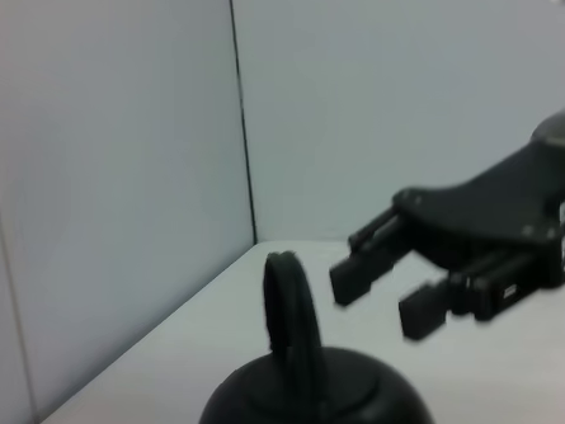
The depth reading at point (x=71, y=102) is 60.4 cm.
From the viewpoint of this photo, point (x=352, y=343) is 65.8 cm away.
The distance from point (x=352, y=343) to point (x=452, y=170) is 26.0 cm.
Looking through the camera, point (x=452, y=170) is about 82.9 cm away.
